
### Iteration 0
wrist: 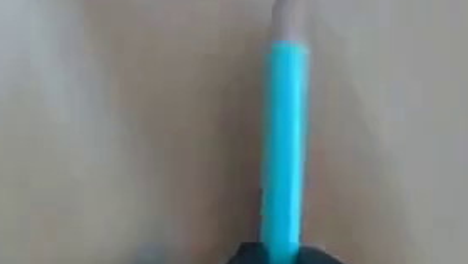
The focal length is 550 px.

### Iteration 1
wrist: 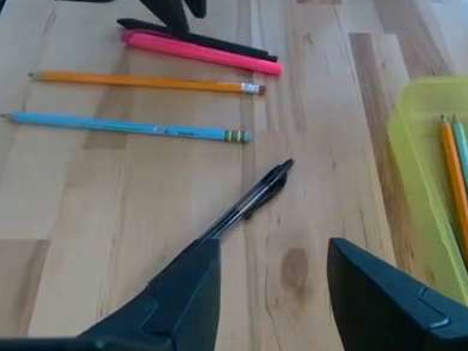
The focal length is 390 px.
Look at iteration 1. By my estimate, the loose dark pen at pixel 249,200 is 26 centimetres from the camera.
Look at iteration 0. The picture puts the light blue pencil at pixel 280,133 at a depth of 11 centimetres.
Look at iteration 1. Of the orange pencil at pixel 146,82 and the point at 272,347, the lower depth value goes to the point at 272,347.
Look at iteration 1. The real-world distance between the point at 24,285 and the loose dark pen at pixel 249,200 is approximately 15 centimetres.
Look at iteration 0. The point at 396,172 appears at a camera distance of 12 centimetres.
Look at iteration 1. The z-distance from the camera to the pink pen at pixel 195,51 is 33 centimetres.
